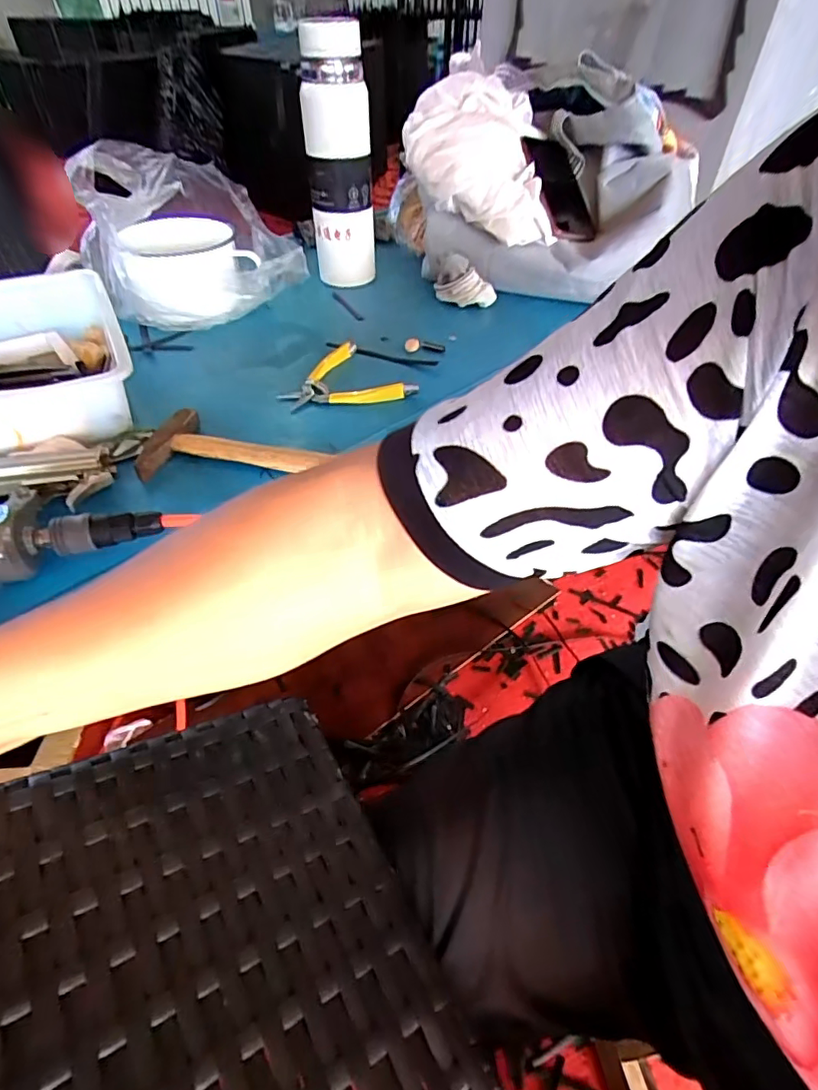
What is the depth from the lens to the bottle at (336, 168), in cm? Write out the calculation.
Opposite edges: (330, 17), (344, 289)
Physical size across the line of sight ≈ 36.0 cm
Size in pixels = √((344 − 330)² + (289 − 17)²) = 272 px
Focal length ≈ 530 px
Distance = focal length × physical size ÷ size in pixels = 530 × 36.0 ÷ 272 = 70.1 cm
